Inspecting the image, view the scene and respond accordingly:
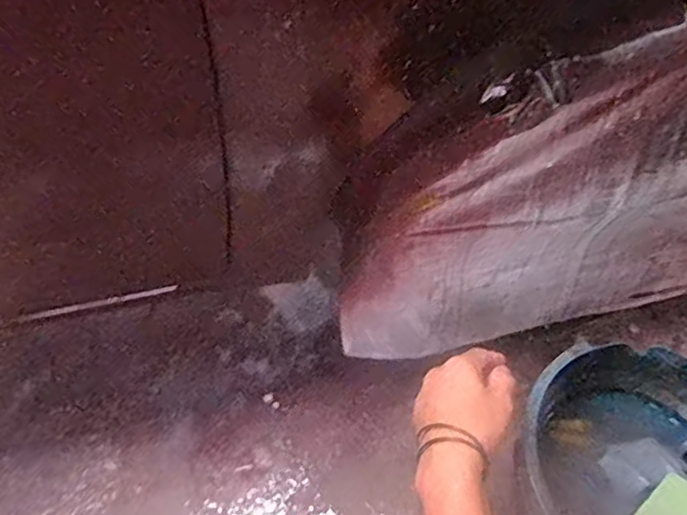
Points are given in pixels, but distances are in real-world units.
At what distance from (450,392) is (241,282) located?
1.907 ft

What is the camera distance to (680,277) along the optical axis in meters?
0.83

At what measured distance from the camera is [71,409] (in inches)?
36.73

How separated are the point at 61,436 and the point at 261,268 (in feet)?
1.42

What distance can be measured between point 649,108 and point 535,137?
0.11 meters

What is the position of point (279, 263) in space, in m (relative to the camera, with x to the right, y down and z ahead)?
(-0.078, 0.008, 0.741)

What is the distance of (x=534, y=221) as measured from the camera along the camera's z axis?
642 mm

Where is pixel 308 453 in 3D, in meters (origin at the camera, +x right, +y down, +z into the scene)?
(-0.050, 0.284, 0.875)

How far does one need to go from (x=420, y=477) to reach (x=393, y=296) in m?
0.30

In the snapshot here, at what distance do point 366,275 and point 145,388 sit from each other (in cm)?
43.6

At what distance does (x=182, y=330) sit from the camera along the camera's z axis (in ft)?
3.25

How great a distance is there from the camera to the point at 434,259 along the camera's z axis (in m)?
0.70

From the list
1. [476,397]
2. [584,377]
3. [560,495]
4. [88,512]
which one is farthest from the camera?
[88,512]

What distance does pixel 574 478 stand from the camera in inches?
26.96

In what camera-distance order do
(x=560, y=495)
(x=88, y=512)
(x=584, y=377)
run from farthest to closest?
(x=88, y=512)
(x=584, y=377)
(x=560, y=495)

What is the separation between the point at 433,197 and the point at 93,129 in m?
0.63

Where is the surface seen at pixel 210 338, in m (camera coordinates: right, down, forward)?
(-0.216, 0.133, 0.994)

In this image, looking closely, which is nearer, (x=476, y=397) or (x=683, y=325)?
(x=476, y=397)

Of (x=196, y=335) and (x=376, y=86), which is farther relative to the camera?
(x=196, y=335)

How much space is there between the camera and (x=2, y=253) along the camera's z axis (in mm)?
955

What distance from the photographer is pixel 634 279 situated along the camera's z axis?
32.33 inches

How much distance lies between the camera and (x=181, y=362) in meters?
0.96

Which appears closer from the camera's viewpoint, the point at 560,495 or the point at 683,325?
the point at 560,495
